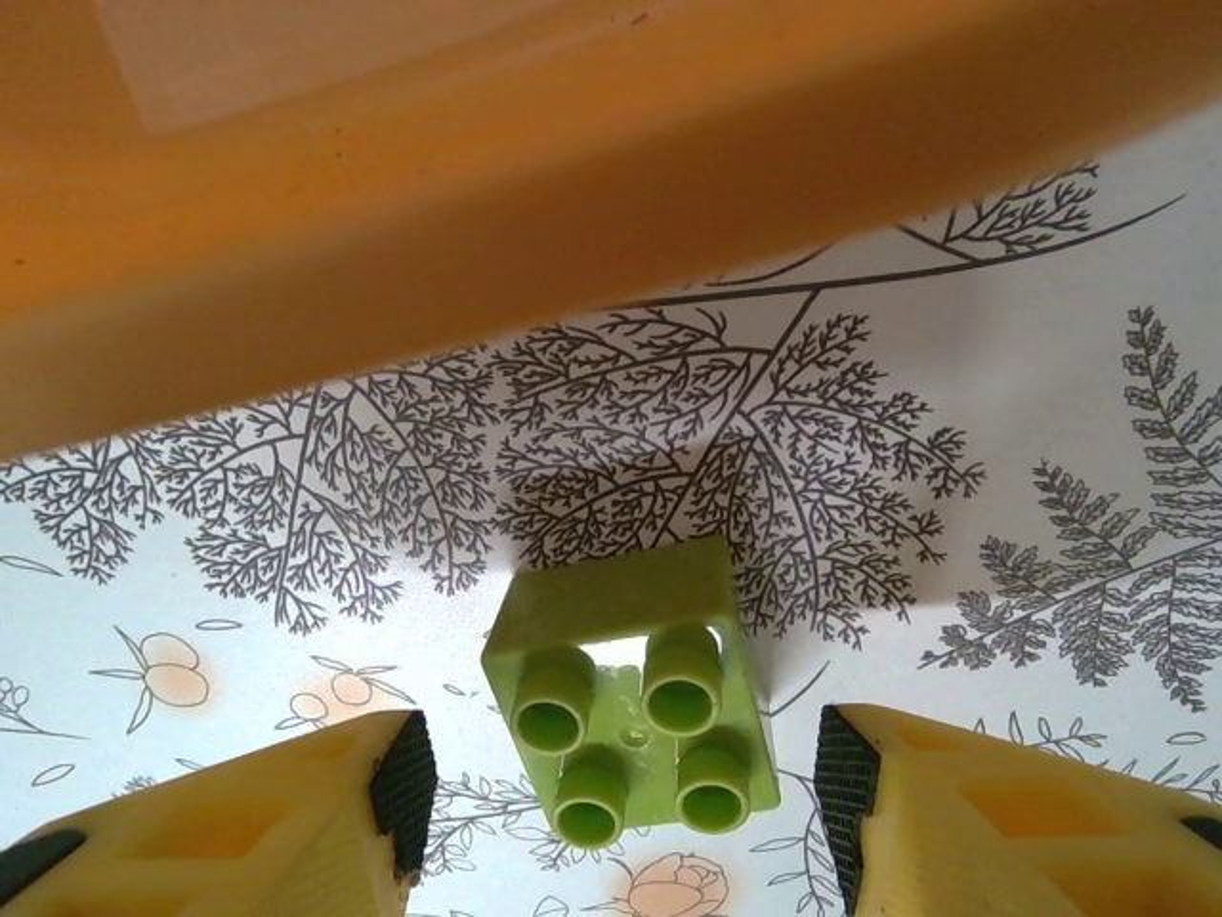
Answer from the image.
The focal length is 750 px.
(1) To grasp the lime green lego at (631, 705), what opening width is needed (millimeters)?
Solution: approx. 29 millimeters
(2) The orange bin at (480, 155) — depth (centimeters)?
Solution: approx. 8.3 centimeters
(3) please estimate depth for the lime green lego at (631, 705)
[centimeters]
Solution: approx. 9.3 centimeters
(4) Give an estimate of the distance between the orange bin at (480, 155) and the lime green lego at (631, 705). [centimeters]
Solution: approx. 6.7 centimeters
